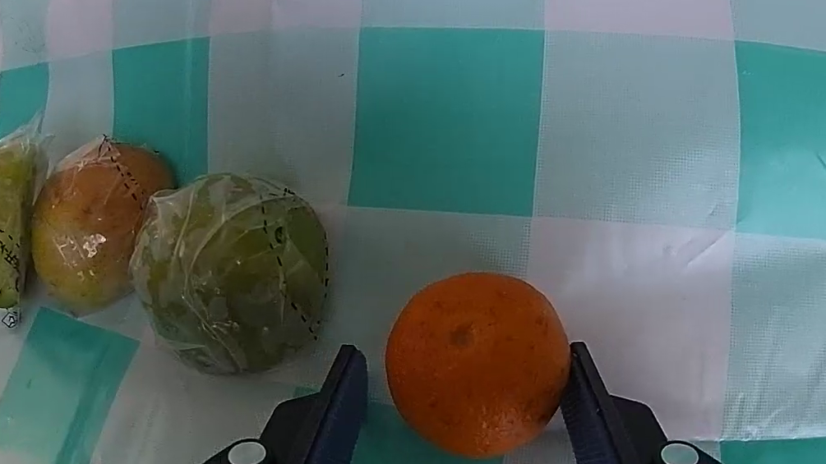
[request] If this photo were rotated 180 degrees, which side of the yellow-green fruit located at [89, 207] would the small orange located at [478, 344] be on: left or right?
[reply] left
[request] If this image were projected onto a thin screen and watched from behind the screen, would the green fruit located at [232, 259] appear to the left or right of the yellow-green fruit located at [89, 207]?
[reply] left
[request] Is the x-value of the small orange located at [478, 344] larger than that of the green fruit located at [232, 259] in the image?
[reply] yes
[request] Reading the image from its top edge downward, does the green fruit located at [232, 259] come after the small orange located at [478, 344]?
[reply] no
